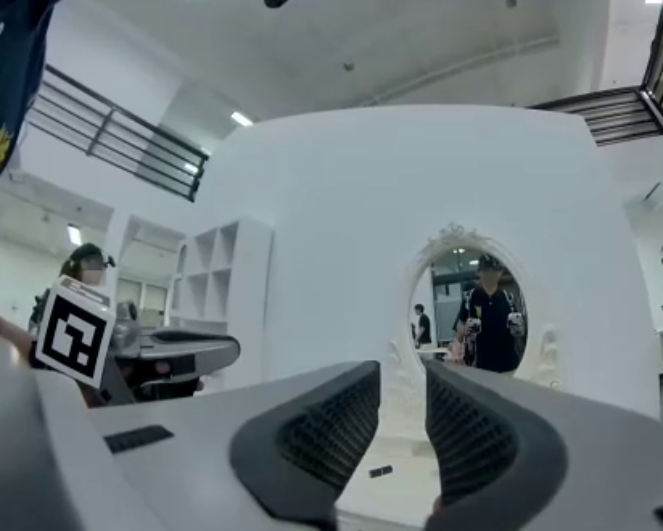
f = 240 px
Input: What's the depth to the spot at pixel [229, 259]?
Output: Maybe 169.5 centimeters.
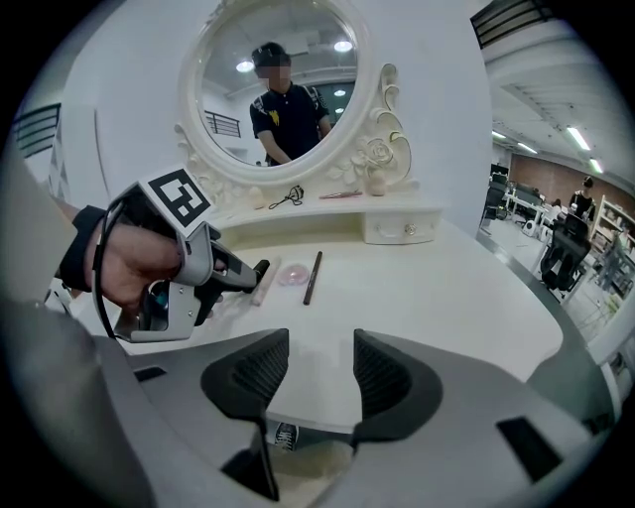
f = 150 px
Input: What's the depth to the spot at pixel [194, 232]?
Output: Maybe 11.2 centimeters.
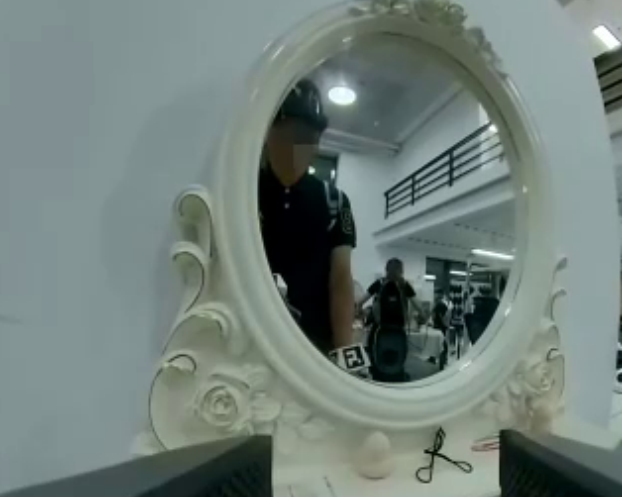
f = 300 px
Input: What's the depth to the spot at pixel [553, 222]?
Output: Maybe 43.1 centimeters.
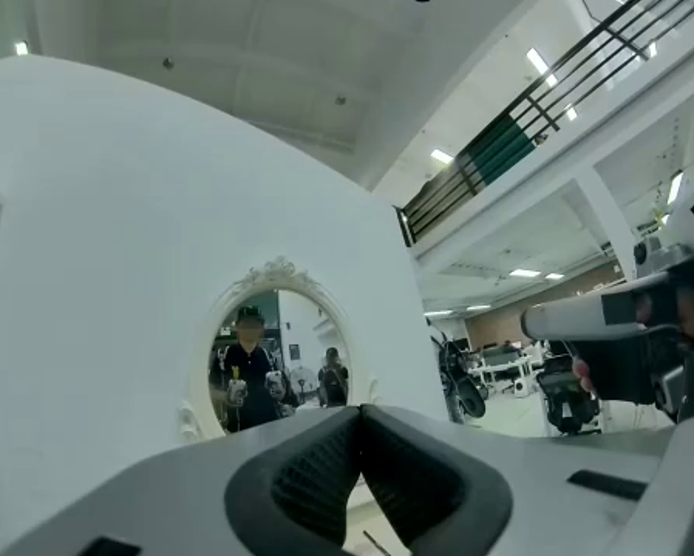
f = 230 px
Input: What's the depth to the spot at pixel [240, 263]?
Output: Maybe 82.1 centimeters.
